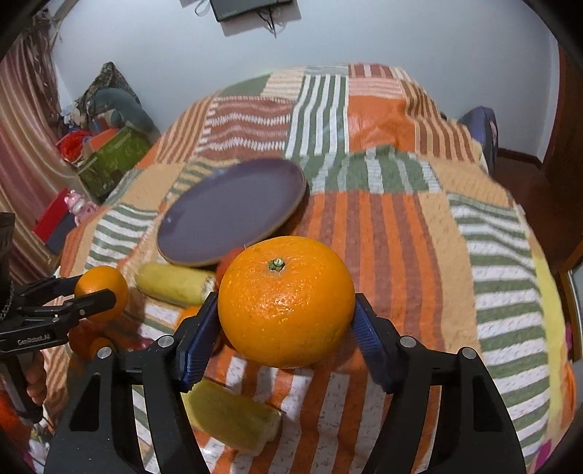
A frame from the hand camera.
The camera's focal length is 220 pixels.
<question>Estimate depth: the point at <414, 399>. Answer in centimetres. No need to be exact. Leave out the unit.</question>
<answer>4</answer>
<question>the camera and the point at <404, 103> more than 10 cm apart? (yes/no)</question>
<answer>Yes.</answer>
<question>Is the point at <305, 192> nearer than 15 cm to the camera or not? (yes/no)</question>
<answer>No.</answer>
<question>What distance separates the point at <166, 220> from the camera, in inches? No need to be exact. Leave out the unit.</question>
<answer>11</answer>
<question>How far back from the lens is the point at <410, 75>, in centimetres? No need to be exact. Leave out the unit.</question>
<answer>82</answer>
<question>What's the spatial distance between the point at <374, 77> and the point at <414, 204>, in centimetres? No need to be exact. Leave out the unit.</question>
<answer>39</answer>
